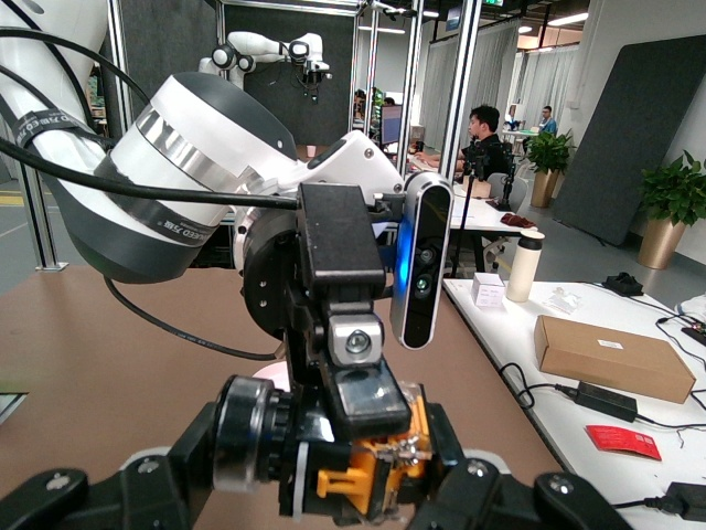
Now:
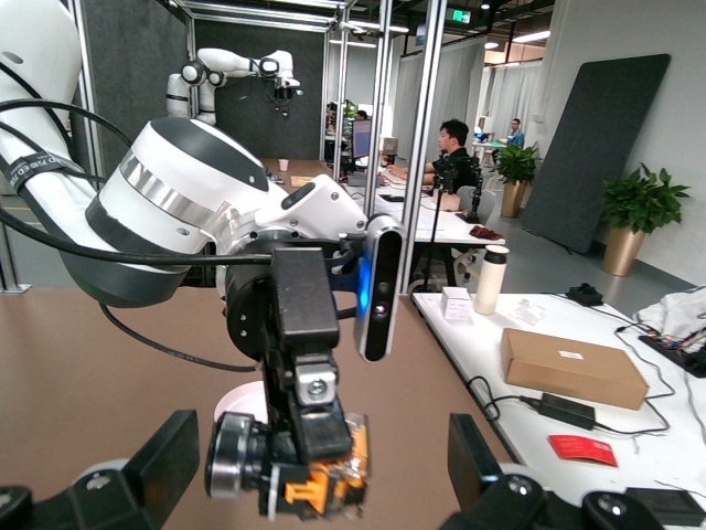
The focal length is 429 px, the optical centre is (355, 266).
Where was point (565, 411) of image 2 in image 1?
[604, 401]
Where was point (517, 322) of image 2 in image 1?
[552, 311]
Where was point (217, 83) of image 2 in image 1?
[247, 68]
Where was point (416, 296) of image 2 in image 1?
[446, 282]
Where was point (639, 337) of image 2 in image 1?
[682, 329]
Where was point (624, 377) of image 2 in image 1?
[668, 368]
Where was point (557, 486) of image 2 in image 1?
[593, 478]
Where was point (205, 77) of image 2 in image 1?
[235, 62]
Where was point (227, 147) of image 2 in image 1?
moved
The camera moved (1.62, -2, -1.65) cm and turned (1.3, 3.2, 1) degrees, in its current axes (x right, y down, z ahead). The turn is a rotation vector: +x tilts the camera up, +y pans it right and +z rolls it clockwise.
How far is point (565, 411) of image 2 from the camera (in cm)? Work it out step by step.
Same point in image 1: (604, 401)
Lens distortion: small
Without the rotation = (604, 401) rotated by (-1.3, -3.2, -1) degrees = (577, 403)
Parallax in x = 577 - 565 = 12 px
Pixels from centre = 577 - 355 = 222 px
Depth = (focal length * move right - pixels from centre * move ahead) / parallax = (429 * 1.62 - 222 * (-1.65)) / 12 = (694.98 - (-366.3)) / 12 = 1061.28 / 12 = 88.4 cm
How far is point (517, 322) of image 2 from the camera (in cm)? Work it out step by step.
Same point in image 1: (552, 311)
Lens distortion: small
Without the rotation = (552, 311) rotated by (-1.3, -3.2, -1) degrees = (525, 317)
Parallax in x = 525 - 517 = 8 px, too small to triangulate
Depth ~ 129.1 cm
